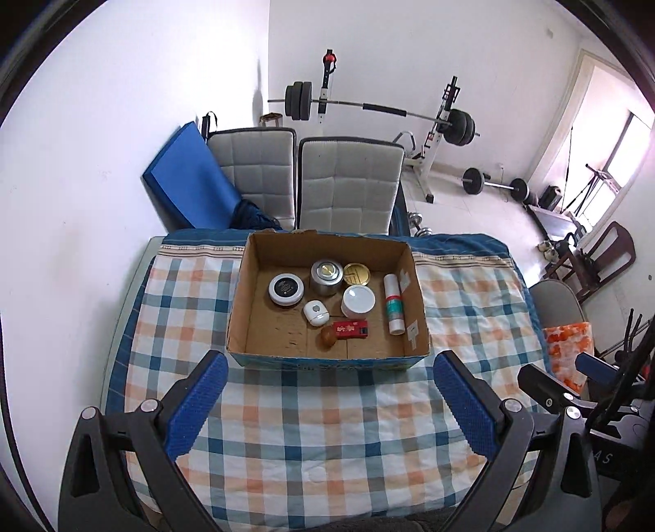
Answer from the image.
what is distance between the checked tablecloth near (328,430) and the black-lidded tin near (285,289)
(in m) It's about 0.292 m.
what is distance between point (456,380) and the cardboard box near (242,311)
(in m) It's about 0.414 m.
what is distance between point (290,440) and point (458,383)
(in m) It's about 0.400 m.
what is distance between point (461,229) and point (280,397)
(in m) It's about 1.931 m.
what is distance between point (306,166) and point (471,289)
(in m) It's about 0.671 m.
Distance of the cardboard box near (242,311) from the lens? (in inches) Around 17.5 in.
